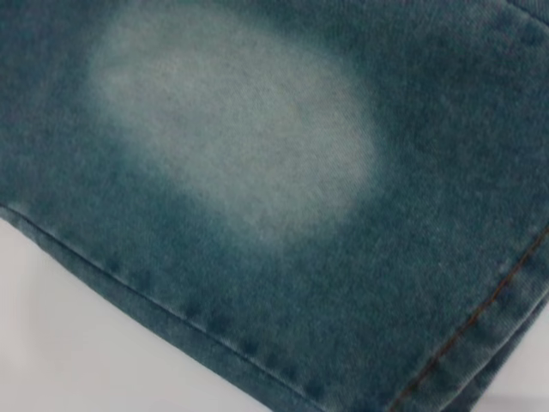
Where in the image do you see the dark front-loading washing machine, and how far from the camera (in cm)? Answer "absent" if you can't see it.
absent

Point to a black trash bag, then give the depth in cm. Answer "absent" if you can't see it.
absent

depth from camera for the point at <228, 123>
25.9 cm

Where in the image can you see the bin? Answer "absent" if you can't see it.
absent

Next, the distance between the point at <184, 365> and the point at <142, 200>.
8.6 cm

